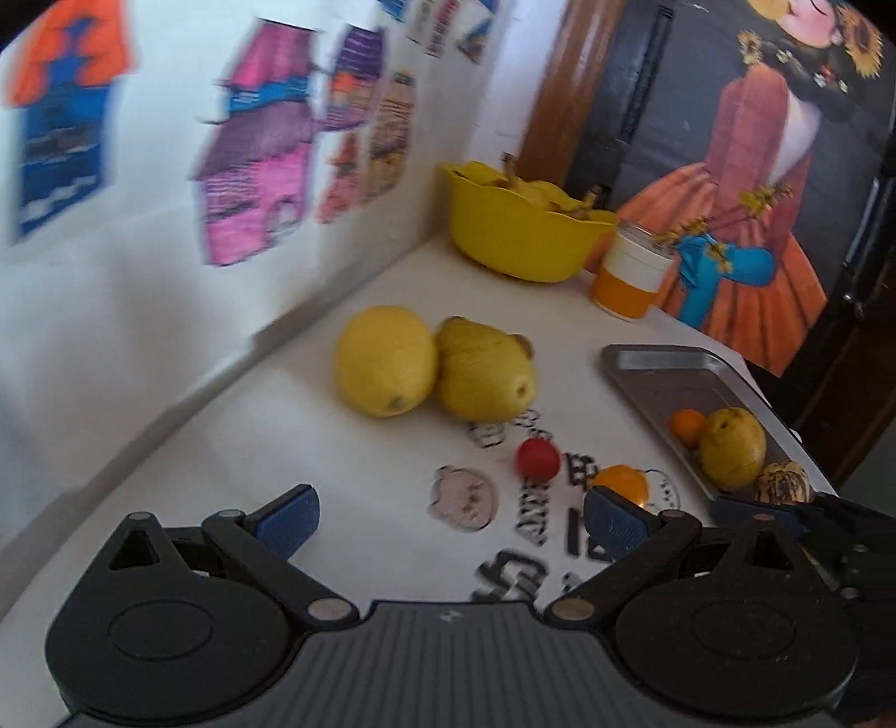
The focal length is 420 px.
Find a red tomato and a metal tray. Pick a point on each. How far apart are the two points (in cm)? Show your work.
Red tomato: pixel (537, 458), depth ≈ 20.7 cm
Metal tray: pixel (655, 369), depth ≈ 36.6 cm
Difference across the image ≈ 16.2 cm
Depth difference = 36.6 − 20.7 = 15.9 cm
Total distance = √(difference across the image² + depth difference²) = √(16.2² + 15.9²) = 22.7 cm
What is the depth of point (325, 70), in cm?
14.6
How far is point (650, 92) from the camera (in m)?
0.548
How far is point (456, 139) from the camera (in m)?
0.436
